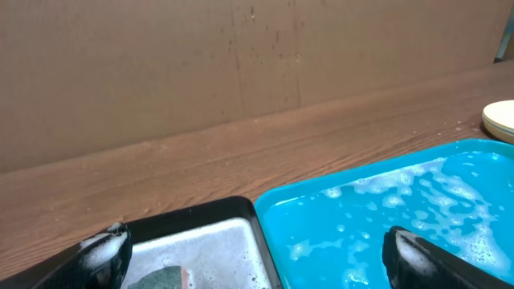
How far left/right must the TCP travel to sit in line with the turquoise tray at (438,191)? Use inches. Round it. right by 9 inches
If we only count the gripper's forward direction, how far is the turquoise tray from the fingertips? Use inches. Round it. 8 inches
